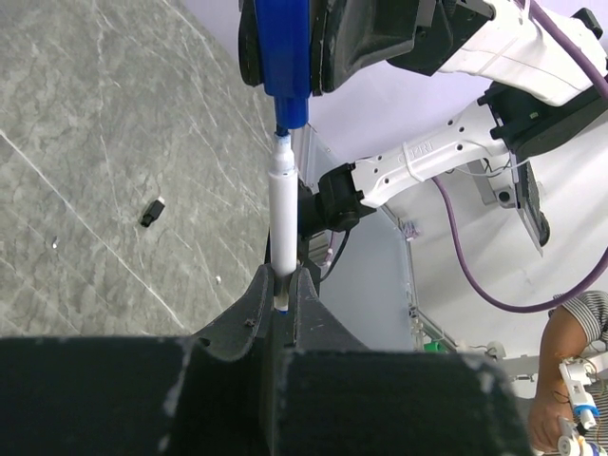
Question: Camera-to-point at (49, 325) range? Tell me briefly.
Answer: About 301 millimetres from the camera.

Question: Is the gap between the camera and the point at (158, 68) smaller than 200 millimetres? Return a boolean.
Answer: false

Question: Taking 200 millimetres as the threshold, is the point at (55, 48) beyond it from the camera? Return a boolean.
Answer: true

